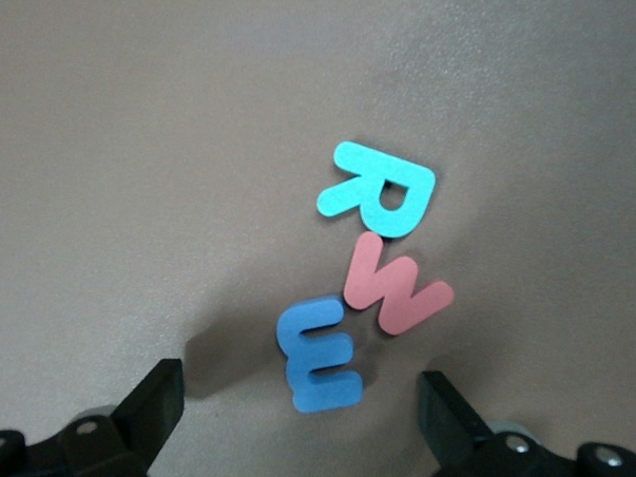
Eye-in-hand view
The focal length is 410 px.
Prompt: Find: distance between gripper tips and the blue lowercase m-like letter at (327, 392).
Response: 3cm.

